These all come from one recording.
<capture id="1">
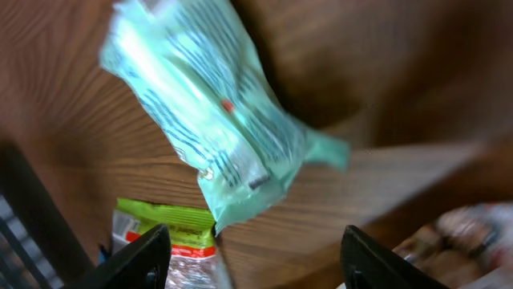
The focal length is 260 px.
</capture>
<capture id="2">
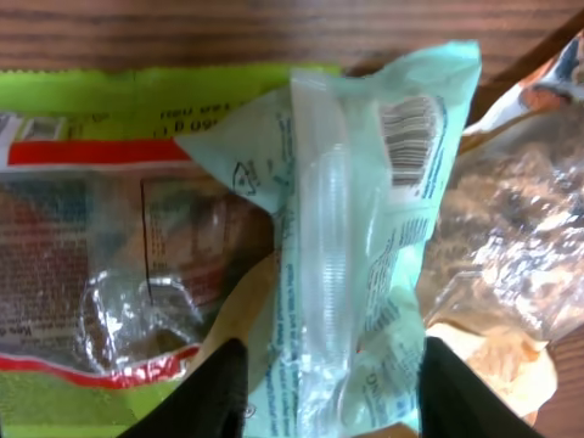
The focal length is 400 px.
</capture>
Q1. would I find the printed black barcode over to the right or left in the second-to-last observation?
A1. left

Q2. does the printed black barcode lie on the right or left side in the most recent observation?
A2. right

